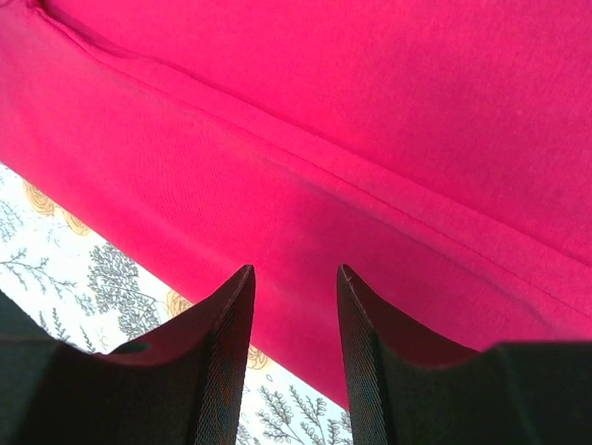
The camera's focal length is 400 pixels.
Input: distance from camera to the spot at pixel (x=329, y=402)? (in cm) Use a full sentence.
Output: As far as I can tell, the spot at pixel (x=329, y=402) is 20.6 cm from the camera.
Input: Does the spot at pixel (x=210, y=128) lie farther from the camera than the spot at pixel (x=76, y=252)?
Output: No.
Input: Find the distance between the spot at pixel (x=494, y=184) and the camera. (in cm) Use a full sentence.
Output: Measured from the camera, the spot at pixel (x=494, y=184) is 14.8 cm away.
